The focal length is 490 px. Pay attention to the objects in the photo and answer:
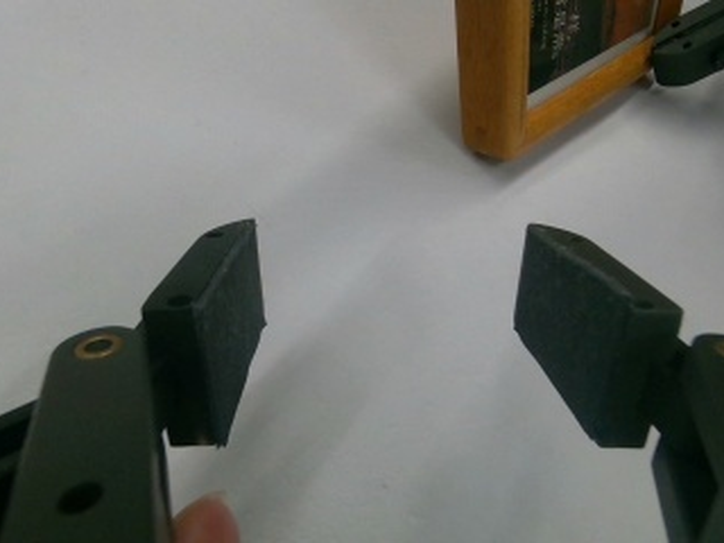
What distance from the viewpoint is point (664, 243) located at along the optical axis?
0.177 meters

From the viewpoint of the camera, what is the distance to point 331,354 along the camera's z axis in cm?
13.8

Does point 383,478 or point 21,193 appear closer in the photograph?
point 383,478

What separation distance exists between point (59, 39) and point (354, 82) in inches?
4.61

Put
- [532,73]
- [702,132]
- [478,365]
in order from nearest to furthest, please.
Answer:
1. [478,365]
2. [532,73]
3. [702,132]

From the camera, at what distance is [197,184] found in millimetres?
163

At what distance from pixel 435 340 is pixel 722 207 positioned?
135 mm

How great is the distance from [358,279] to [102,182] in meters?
0.089

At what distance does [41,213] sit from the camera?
14.9 cm

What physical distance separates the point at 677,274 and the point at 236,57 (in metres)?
0.186

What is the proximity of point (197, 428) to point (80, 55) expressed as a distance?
18.0 centimetres

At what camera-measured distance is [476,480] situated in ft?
0.410

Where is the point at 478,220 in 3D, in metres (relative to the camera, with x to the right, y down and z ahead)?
(0.041, -0.018, 0.172)

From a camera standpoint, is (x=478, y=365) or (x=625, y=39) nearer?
(x=478, y=365)

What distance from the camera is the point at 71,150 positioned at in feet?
0.537

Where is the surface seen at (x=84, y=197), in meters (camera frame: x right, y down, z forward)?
(-0.088, -0.023, 0.154)

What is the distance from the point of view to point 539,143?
19.7 cm

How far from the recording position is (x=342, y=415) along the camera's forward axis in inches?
5.09

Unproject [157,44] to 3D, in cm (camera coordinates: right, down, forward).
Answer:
(-8.3, -9.2, 19.8)

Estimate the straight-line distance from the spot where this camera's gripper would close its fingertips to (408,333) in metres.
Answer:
0.045

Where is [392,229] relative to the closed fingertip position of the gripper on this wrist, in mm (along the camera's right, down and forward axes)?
(6, -9, 57)

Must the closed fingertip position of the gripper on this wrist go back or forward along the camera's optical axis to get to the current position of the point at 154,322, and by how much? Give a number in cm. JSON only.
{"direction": "back", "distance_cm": 4.2}

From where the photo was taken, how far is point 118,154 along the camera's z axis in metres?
0.165

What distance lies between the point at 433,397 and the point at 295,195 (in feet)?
0.262

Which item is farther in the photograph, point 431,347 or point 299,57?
point 299,57

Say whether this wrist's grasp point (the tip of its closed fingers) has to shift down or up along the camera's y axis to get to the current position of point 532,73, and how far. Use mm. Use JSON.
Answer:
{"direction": "up", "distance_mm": 63}

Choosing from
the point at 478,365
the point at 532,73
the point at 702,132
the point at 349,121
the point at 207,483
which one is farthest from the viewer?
the point at 702,132
